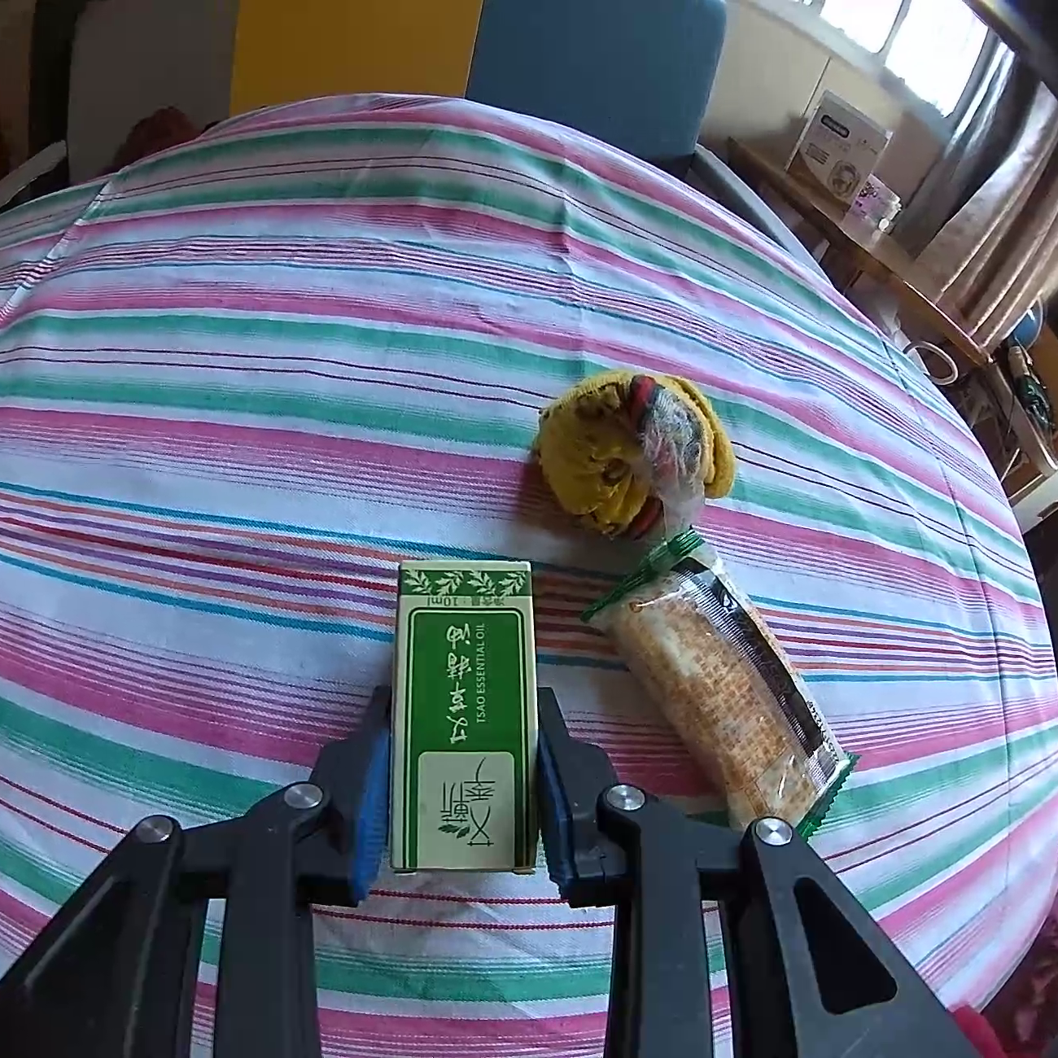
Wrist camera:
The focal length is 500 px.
How far should the jaws open to grab the green essential oil box at 463,709?
1: 0.7 inches 2: 1.2 inches

2

Please tell me the depth of the cracker packet at 718,692 as seen from the camera.
1: 4.8 inches 2: 2.6 inches

1

Distance from the green essential oil box at 463,709 to the cracker packet at 718,692?
1: 6.1 inches 2: 2.9 inches 3: 13.0 inches 4: 1.4 inches

2

So how far away from us is the yellow knitted ball at 636,465 in this picture?
1: 1.9 inches 2: 1.1 inches 3: 3.1 inches 4: 5.2 inches

4

